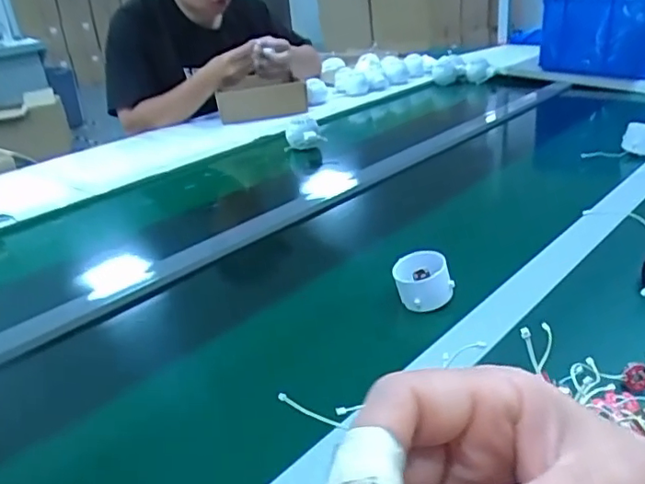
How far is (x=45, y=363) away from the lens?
0.515m

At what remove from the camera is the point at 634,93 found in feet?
4.120

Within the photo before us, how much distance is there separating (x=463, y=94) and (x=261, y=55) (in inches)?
21.96

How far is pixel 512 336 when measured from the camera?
1.603 ft

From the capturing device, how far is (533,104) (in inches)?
50.16

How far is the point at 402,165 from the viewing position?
0.958m

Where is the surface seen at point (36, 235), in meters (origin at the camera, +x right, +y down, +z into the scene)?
(-0.435, -0.011, 0.872)

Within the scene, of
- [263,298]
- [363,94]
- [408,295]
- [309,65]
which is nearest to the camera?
[408,295]

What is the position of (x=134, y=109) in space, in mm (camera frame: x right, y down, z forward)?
(-480, -337, 1465)

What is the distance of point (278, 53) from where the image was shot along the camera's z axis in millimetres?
1434

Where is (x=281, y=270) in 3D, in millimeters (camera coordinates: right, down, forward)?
(-53, 37, 738)

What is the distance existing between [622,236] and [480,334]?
9.90 inches

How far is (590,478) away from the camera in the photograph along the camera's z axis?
0.140m

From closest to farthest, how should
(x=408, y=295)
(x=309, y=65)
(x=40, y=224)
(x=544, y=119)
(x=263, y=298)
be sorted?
(x=408, y=295) < (x=263, y=298) < (x=40, y=224) < (x=544, y=119) < (x=309, y=65)

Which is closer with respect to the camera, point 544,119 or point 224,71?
point 544,119

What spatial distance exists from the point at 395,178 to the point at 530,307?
0.446 metres

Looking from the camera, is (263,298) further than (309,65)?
No

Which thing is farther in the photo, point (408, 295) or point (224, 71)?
point (224, 71)

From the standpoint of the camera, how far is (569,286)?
555 millimetres

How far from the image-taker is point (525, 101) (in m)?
1.296

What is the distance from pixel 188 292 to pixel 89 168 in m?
0.743

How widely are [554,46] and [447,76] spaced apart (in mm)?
272

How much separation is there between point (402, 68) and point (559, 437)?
1519mm
